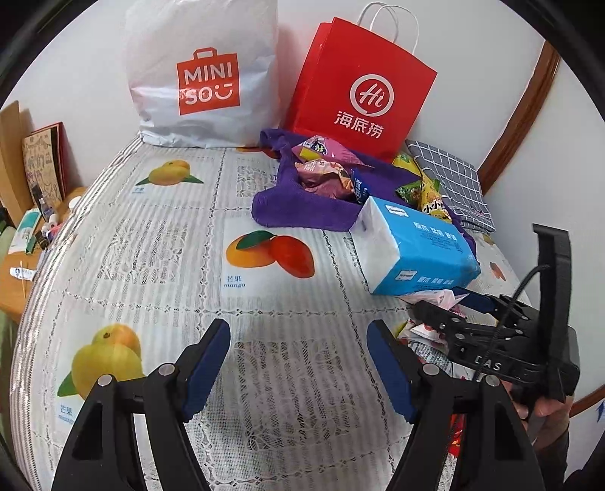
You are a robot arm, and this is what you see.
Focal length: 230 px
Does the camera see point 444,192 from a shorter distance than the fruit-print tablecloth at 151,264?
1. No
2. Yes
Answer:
1
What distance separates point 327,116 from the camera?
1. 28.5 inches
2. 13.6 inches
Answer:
2
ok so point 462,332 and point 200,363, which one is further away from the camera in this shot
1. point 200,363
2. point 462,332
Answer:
2
